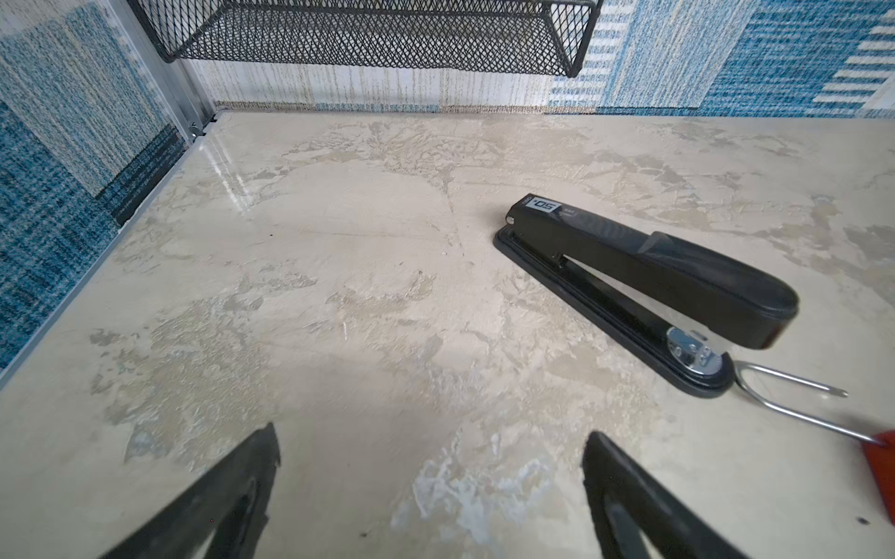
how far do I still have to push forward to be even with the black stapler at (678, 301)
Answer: 7.1 cm
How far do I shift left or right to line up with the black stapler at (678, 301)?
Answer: Right by 12.7 cm
